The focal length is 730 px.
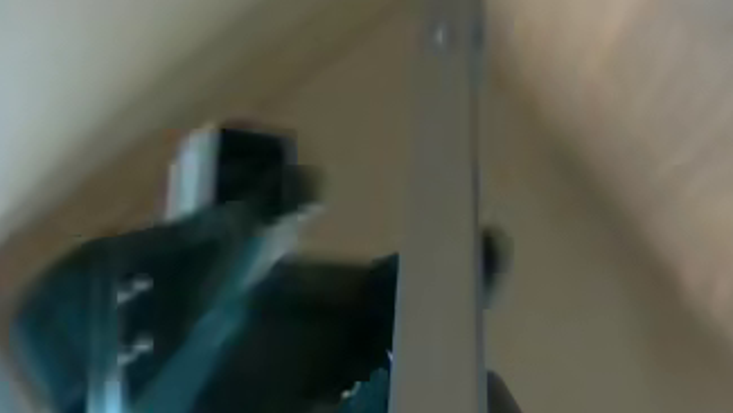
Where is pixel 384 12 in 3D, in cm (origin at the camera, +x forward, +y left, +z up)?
(88.2, -2.3, 23.8)

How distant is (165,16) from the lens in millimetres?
811

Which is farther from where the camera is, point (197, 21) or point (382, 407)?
point (197, 21)

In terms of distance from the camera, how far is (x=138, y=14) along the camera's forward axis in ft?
2.56

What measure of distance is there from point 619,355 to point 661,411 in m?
0.07

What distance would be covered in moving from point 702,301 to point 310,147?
0.47 meters

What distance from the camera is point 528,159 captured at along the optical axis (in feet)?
2.73

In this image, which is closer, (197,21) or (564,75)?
(564,75)

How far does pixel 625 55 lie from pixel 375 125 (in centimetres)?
43.3

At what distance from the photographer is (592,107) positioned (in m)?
0.61

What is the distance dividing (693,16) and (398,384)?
1.030ft

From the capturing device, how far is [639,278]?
2.589 feet

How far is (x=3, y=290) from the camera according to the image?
0.97m

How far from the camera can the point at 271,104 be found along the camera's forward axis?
0.89 meters

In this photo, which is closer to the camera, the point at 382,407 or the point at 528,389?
the point at 382,407

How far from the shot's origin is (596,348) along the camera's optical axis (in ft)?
2.58

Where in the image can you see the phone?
(443, 183)

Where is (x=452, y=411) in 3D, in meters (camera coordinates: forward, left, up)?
(0.069, -0.008, -0.019)
